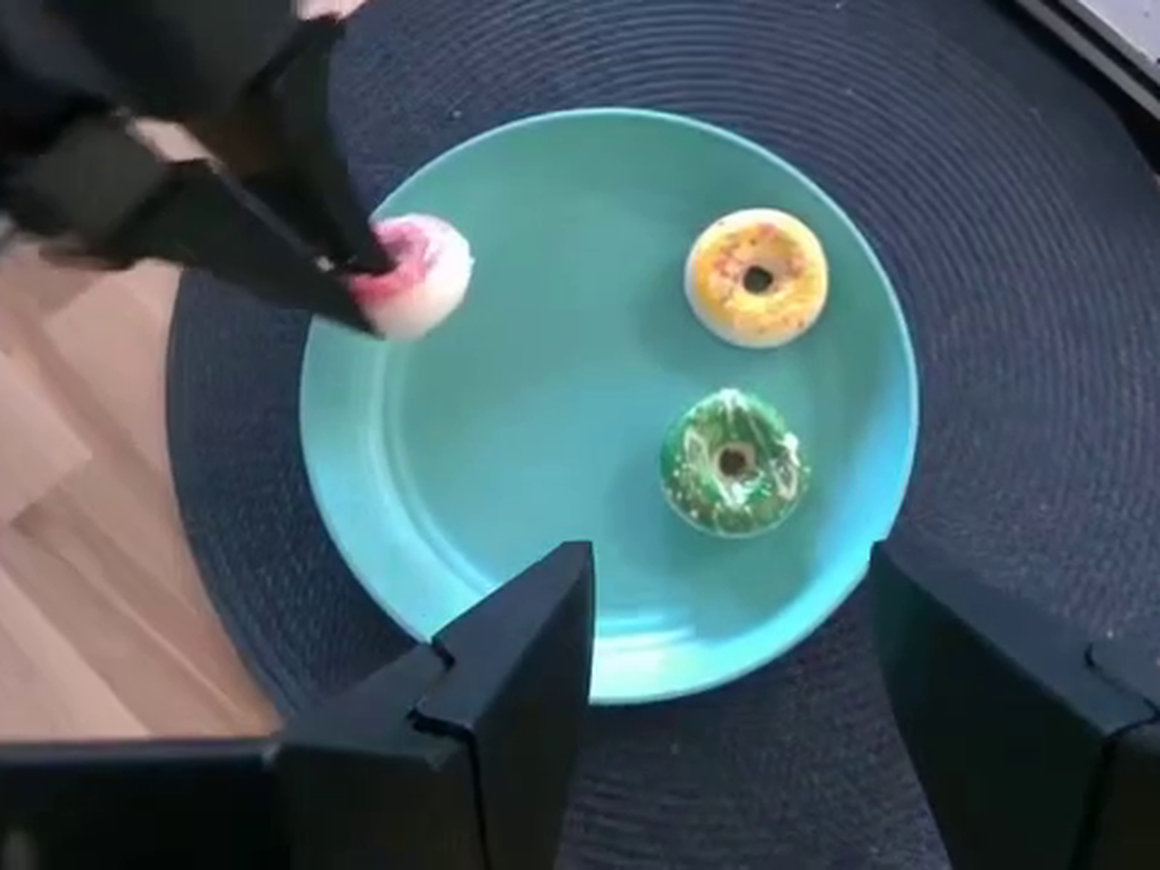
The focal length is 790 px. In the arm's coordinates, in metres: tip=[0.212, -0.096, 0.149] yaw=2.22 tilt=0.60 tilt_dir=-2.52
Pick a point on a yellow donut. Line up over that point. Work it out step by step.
Yellow donut: pixel (757, 276)
Going straight down, the gripper lands at: (695, 604)
Offset right in the picture ≈ 0.022 m
Offset up in the picture ≈ 0.115 m
Picture right, in the arm's axes = (cos(yaw), sin(yaw)) = (cos(2.22), sin(2.22)) = (-0.605, 0.797)
Picture up, in the arm's axes = (-sin(yaw), cos(yaw)) = (-0.797, -0.605)
Move = offset right × picture right + offset up × picture up = 0.022 × (-0.605, 0.797) + 0.115 × (-0.797, -0.605) = (-0.105, -0.052) m
Goal = tip + move = (0.212, -0.096) + (-0.105, -0.052) = (0.107, -0.148) m
Distance to move = √((-0.105)² + (-0.052)²) = 0.117 m
Lined up before the move (within 0.02 m)? 0.117 ≥ 0.02, so no
